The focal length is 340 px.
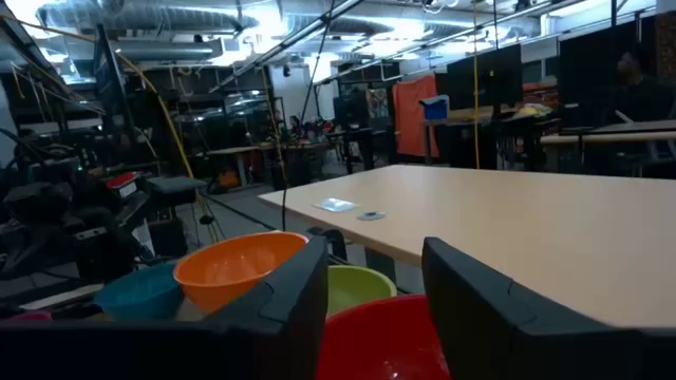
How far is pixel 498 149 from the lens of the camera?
277.2cm

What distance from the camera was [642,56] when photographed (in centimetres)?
270.7

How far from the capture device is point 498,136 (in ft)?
8.846

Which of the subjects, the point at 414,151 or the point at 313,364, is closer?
the point at 313,364

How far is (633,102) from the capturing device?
261.9 cm

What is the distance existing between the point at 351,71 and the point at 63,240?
17.466 ft

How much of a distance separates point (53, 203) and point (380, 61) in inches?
217.47

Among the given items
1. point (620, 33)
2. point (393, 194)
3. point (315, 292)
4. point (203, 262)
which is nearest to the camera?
point (315, 292)

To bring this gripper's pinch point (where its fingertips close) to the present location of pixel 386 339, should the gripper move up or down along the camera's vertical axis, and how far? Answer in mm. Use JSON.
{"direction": "down", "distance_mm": 119}

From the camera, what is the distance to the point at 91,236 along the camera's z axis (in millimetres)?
493

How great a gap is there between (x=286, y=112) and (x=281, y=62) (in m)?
0.797

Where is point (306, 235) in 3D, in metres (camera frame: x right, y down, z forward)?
(-0.081, 0.109, 0.841)

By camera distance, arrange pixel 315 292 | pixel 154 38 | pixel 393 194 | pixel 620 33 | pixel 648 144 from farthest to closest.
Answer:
pixel 154 38 > pixel 620 33 > pixel 648 144 > pixel 393 194 > pixel 315 292

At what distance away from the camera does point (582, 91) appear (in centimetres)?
284.2

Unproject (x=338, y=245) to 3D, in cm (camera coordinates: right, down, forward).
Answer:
(-0.3, 12.2, 77.9)

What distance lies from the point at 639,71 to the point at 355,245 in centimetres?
313.2

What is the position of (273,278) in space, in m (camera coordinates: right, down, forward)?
(-0.014, 0.019, 0.073)

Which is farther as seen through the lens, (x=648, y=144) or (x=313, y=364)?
(x=648, y=144)

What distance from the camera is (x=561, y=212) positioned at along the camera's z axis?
0.737 metres

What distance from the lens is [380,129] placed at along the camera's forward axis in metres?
4.661

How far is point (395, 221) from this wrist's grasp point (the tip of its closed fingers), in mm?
733

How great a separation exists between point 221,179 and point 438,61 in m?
4.002

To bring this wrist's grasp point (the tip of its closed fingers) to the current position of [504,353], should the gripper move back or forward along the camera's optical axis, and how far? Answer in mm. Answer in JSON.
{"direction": "back", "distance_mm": 48}

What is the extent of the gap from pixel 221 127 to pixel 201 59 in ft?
3.321

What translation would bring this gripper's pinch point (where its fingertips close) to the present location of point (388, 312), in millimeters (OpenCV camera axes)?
(36, 97, 218)

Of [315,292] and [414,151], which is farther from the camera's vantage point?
[414,151]

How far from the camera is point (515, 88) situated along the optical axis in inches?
99.71
